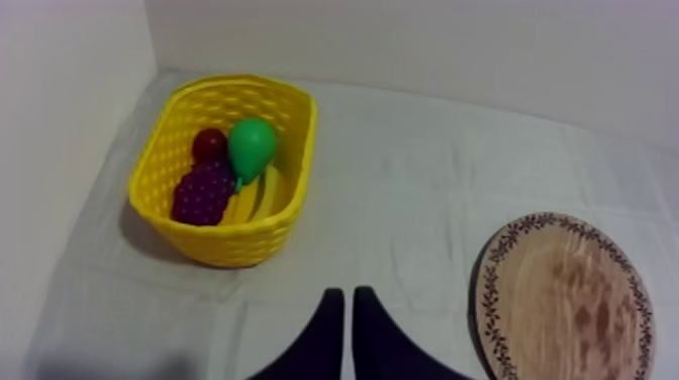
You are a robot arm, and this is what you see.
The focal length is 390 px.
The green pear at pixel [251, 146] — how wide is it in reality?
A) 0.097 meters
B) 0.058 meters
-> B
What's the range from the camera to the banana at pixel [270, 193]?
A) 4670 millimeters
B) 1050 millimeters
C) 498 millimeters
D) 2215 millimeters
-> C
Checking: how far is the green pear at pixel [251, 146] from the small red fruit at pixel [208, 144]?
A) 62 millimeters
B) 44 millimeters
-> A
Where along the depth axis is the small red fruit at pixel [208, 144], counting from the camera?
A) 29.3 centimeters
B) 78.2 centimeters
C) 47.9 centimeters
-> C
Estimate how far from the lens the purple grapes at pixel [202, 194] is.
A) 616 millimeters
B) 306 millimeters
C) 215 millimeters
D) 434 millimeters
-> D
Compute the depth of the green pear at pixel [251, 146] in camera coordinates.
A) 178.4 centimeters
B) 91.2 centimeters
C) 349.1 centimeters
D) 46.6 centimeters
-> D
